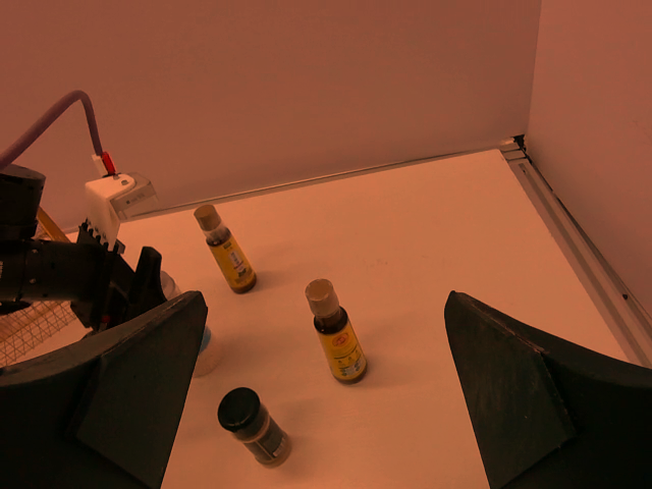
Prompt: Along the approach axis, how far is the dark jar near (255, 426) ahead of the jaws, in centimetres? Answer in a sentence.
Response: It's 2.9 cm.

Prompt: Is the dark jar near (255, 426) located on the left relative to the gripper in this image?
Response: yes

